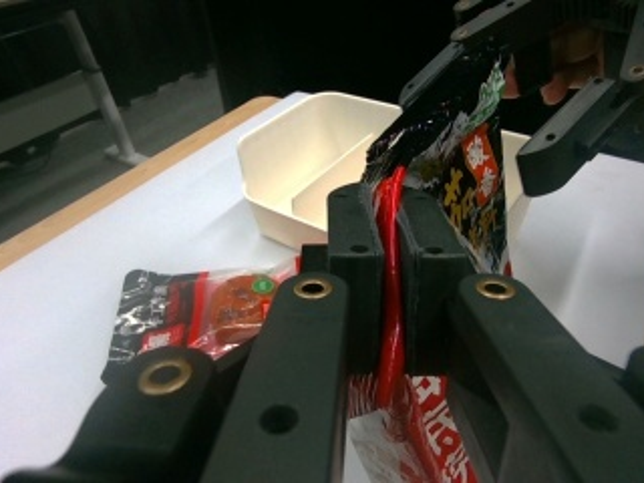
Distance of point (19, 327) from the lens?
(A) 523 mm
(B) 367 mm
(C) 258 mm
(B) 367 mm

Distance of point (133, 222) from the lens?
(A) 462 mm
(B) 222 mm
(A) 462 mm

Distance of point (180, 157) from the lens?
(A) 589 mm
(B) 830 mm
(A) 589 mm

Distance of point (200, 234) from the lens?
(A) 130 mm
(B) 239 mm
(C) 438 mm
(C) 438 mm

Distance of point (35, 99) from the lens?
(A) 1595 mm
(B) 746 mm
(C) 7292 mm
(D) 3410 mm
(A) 1595 mm

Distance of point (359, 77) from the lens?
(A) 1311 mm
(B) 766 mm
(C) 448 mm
(A) 1311 mm

